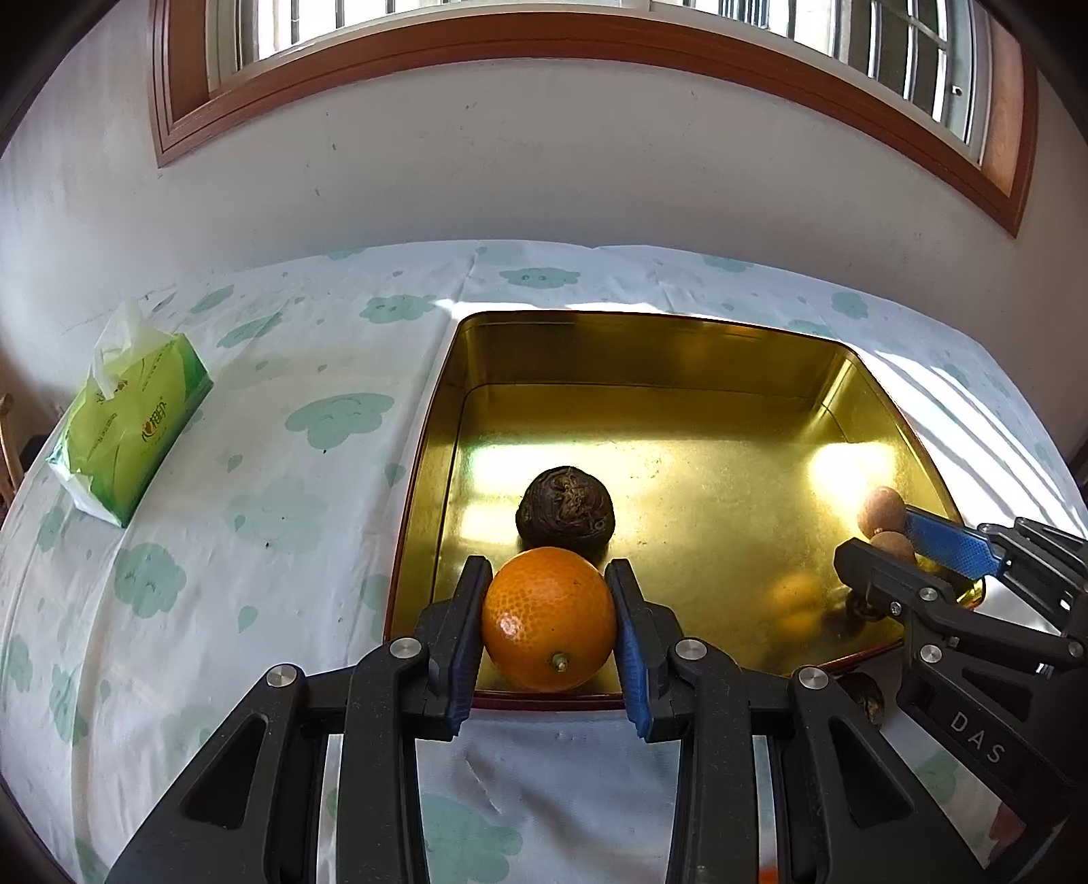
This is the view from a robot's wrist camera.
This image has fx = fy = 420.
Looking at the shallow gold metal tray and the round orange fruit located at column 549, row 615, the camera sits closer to the round orange fruit.
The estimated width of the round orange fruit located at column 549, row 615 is 32 millimetres.
